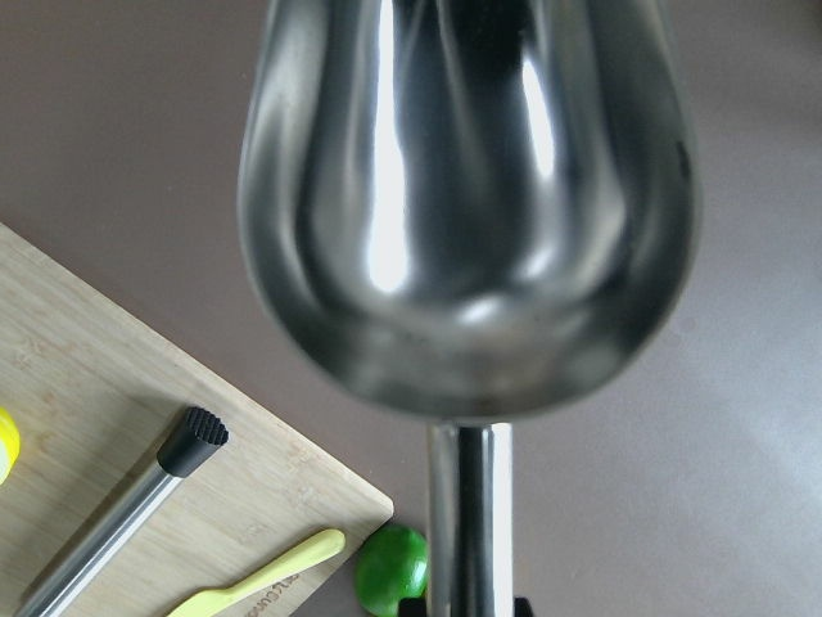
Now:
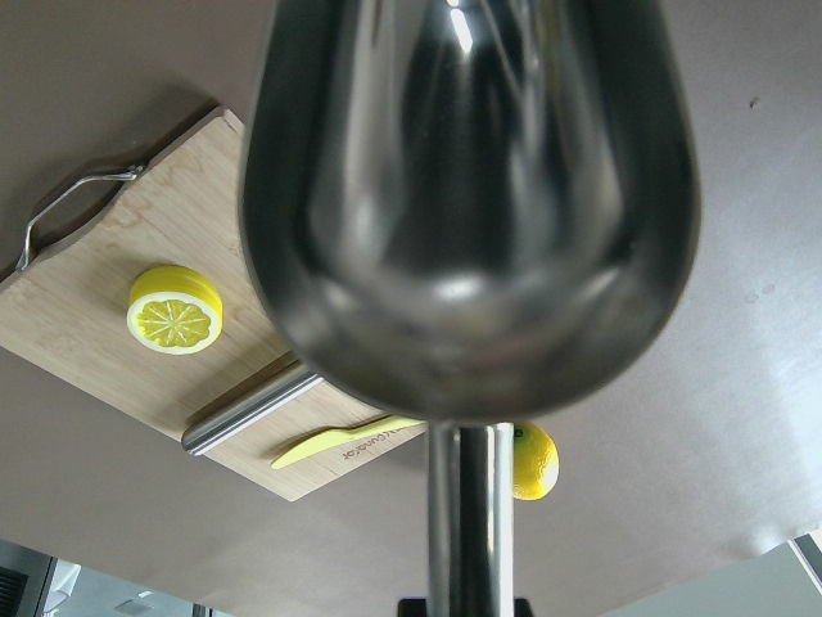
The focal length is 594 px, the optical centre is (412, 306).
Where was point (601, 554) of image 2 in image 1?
out of view
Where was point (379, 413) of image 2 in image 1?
[258, 558]
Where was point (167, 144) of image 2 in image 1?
out of view
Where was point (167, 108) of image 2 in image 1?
out of view
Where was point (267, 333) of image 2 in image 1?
[86, 466]
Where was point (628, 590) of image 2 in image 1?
out of view
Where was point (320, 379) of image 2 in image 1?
[147, 512]
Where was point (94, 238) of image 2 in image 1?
out of view
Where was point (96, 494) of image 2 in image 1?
out of view
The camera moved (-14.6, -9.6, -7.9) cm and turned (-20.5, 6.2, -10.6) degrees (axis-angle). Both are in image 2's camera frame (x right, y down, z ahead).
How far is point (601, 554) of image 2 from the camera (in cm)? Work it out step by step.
Same point in image 1: out of view, so can't triangulate
Estimated depth ≈ 82.7 cm
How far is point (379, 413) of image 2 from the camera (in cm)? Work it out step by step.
Same point in image 1: (258, 558)
Lens distortion: small
Corrected for the turn = (258, 558) rotated by (20.5, -6.2, 10.6) degrees = (177, 301)
Shift in x = 177 - 379 = -202 px
Pixels from centre = 177 - 412 = -235 px
Depth = (focal length · move right - pixels from centre · move ahead) / shift = (594 · (-14.6) - (-235) · (-7.9)) / (-202) = (-8672.4 - 1856.5) / (-202) = -10528.9 / (-202) = 52.1 cm
